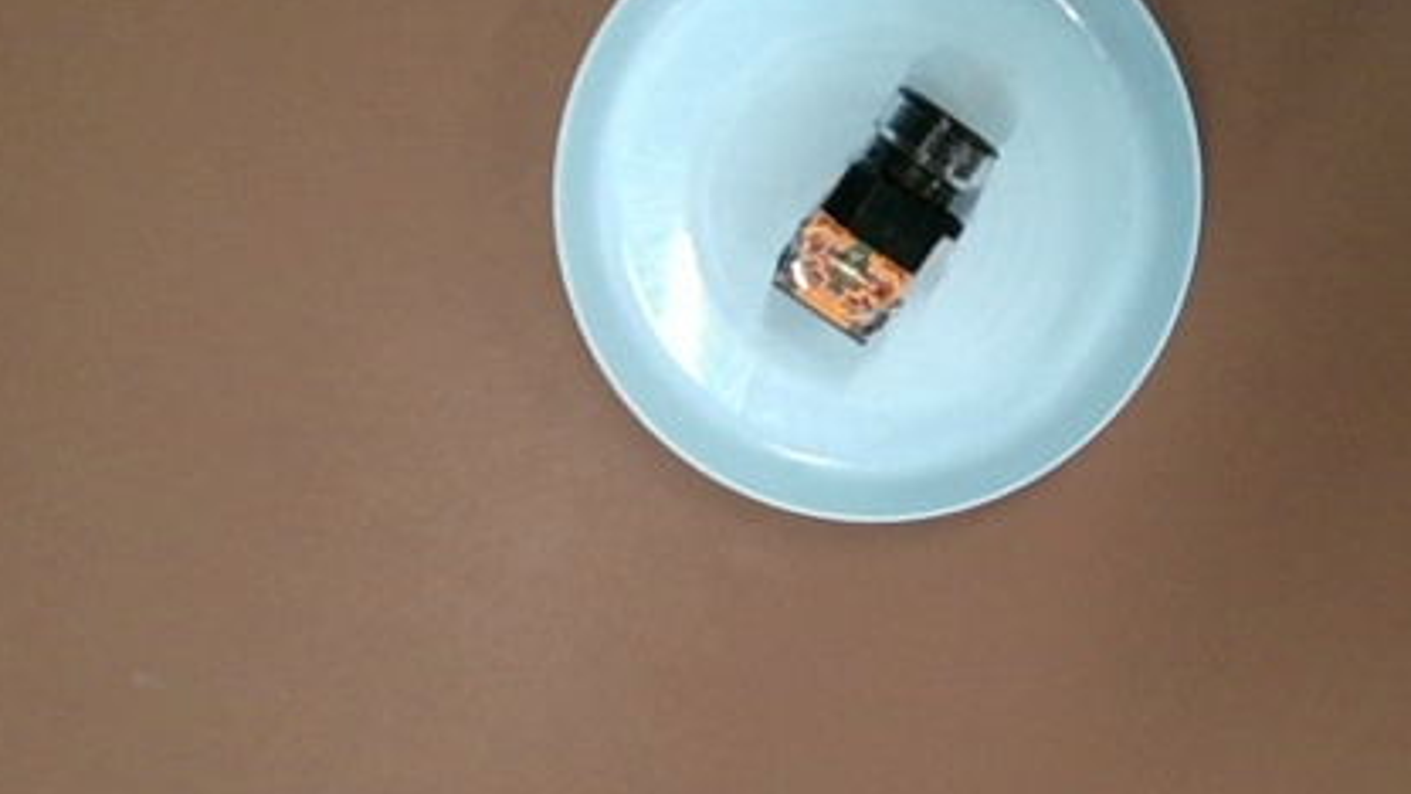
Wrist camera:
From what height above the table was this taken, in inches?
15.8
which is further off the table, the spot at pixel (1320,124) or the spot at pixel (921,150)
spot at pixel (921,150)
